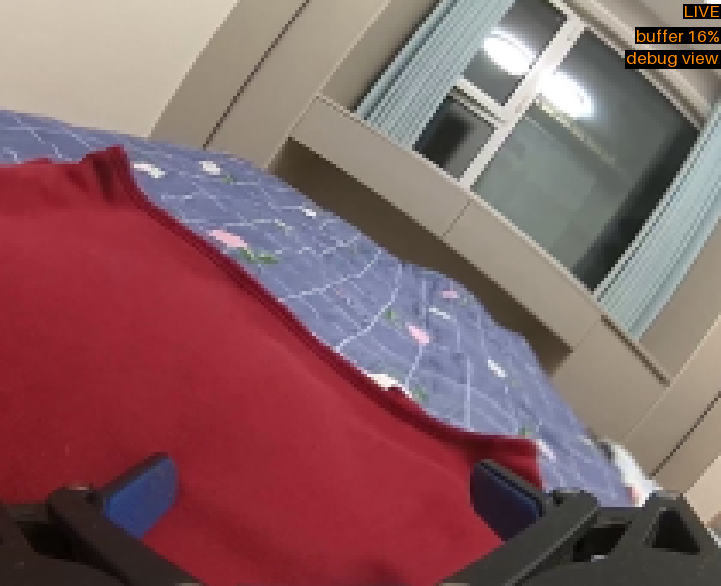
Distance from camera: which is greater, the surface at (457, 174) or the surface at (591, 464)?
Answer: surface at (457, 174)
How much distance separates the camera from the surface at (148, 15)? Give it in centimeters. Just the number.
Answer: 122
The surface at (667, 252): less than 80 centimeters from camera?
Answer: nope
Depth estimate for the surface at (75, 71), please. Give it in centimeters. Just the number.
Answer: 110
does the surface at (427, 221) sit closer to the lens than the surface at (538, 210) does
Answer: yep
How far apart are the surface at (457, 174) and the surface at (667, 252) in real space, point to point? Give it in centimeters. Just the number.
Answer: 115
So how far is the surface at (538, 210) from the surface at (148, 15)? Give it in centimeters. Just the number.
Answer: 200
